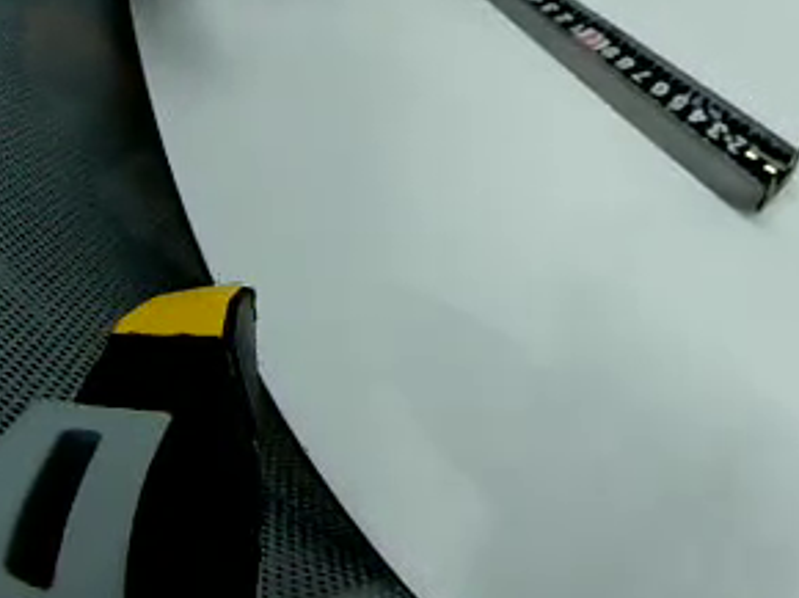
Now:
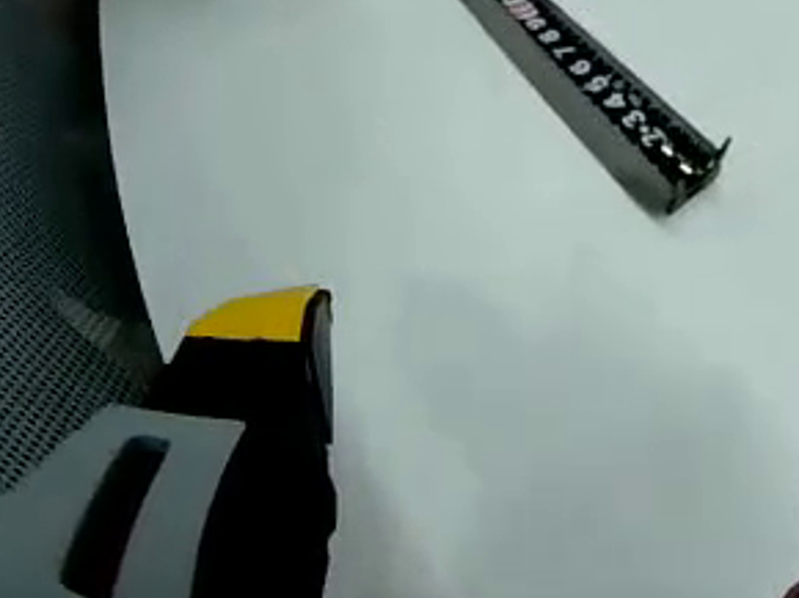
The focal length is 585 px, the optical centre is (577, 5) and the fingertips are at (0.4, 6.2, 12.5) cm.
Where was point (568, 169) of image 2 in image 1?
[653, 180]
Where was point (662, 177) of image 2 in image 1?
[754, 179]
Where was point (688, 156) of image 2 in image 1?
[772, 158]
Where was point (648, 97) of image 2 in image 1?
[727, 110]
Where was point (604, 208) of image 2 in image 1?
[693, 212]
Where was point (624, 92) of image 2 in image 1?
[703, 107]
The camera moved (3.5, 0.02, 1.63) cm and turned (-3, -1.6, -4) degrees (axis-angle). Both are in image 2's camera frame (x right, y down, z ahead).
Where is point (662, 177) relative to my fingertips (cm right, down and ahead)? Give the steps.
In image 1: (754, 179)
Lens distortion: too large to triangulate
Estimated depth ≈ 17.8 cm
Right of the camera ≈ 2.7 cm
Down from the camera ≈ 5.4 cm
Offset = (right, down, depth) - fingertips = (2.7, 5.4, 17.8) - (0.4, 6.2, 12.5) = (2.3, -0.8, 5.3) cm
Between the fingers? no
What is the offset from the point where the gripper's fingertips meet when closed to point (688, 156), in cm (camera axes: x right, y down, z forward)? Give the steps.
In image 1: (772, 158)
Lens distortion: too large to triangulate
Estimated depth ≈ 18.3 cm
Right of the camera ≈ 3.6 cm
Down from the camera ≈ 4.9 cm
Offset = (right, down, depth) - fingertips = (3.6, 4.9, 18.3) - (0.4, 6.2, 12.5) = (3.2, -1.3, 5.8) cm
Between the fingers? no
